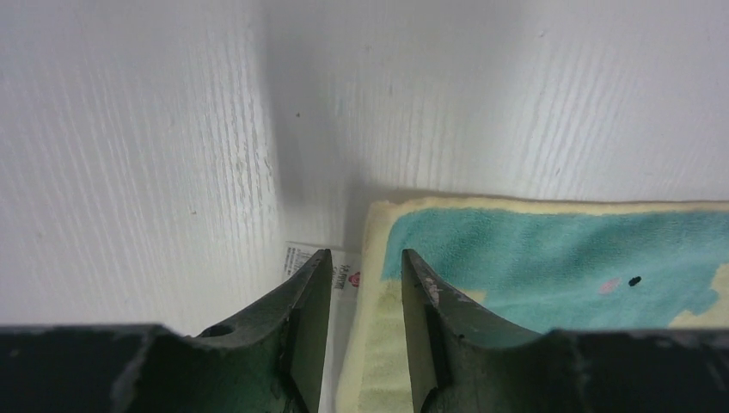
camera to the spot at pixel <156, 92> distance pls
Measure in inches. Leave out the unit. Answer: 5.3
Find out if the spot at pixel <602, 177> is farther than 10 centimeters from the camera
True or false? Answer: true
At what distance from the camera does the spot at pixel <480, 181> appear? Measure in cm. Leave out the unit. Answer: 17.4
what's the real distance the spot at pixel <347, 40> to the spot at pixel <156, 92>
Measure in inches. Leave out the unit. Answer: 2.9
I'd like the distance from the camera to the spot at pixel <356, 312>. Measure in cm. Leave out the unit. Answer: 20.0
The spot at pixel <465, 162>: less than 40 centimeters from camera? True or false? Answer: true
